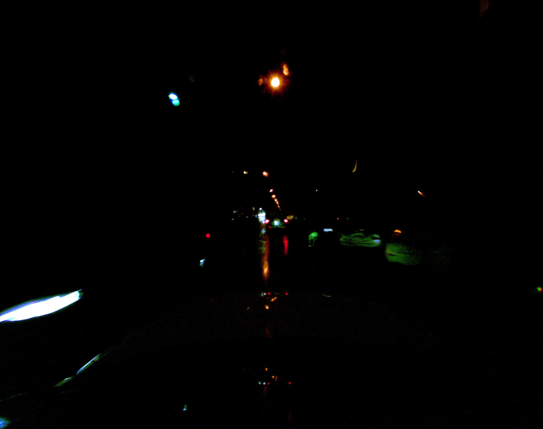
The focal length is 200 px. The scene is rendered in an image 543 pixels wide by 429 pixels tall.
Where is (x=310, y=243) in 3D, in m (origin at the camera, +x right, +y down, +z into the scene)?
(1.57, 1.32, 8.93)

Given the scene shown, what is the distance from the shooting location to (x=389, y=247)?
4631mm

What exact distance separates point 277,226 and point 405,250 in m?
13.1

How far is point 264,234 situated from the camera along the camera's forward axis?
590 inches

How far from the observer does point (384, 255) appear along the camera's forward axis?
464cm

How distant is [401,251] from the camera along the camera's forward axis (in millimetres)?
4402

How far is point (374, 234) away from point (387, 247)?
1.86 metres

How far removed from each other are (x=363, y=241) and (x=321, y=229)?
3400 millimetres

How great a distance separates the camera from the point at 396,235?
14.8 ft

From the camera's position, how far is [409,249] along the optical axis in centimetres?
429

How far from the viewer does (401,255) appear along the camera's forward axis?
14.3 feet

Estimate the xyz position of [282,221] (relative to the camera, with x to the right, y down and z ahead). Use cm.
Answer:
(62, 69, 1722)

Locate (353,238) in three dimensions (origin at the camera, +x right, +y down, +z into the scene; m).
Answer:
(2.67, 0.86, 6.99)

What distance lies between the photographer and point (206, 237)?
244 inches

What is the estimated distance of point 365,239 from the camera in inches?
260
